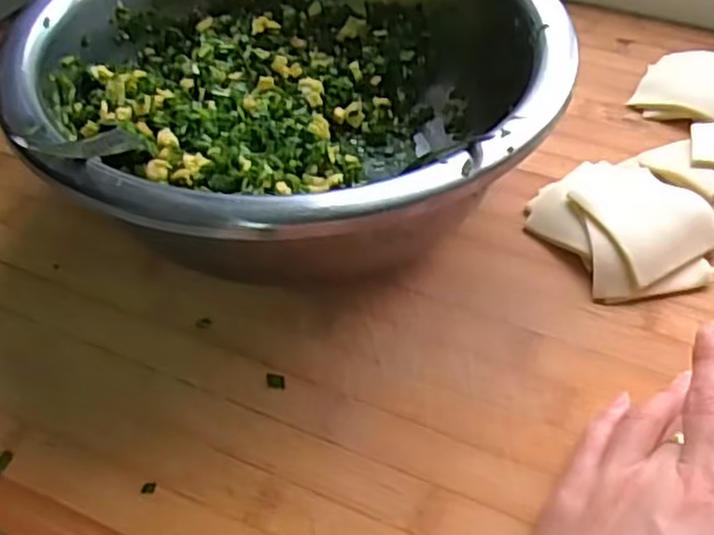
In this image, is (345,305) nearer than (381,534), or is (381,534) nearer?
(381,534)

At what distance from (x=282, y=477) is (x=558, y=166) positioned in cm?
23.4

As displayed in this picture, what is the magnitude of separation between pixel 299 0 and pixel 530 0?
0.532 ft

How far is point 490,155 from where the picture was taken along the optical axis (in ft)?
0.94

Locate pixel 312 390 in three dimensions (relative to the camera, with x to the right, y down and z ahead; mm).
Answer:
(-19, 53, 326)

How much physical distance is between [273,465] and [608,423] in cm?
13.6

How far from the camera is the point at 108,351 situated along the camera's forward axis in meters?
0.34

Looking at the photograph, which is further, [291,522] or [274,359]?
[274,359]

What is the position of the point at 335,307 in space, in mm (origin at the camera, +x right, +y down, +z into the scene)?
(-10, 19, 354)

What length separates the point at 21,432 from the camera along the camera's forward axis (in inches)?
12.60

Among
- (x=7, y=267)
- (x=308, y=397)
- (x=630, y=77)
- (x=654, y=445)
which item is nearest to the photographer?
(x=654, y=445)

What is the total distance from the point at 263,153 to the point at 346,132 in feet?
0.24

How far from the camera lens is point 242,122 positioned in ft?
1.25

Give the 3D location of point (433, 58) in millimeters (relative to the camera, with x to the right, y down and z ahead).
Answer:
(48, -132, 454)

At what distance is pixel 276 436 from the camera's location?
0.31 metres

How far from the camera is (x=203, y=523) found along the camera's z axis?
0.949 feet

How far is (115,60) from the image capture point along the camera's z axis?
416 millimetres

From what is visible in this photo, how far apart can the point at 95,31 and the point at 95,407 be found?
20.2cm

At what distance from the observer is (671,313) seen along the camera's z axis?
0.34 meters

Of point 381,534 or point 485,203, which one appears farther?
point 485,203

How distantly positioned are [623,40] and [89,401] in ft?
1.40

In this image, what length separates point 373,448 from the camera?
12.00 inches

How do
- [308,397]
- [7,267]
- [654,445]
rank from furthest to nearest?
[7,267], [308,397], [654,445]
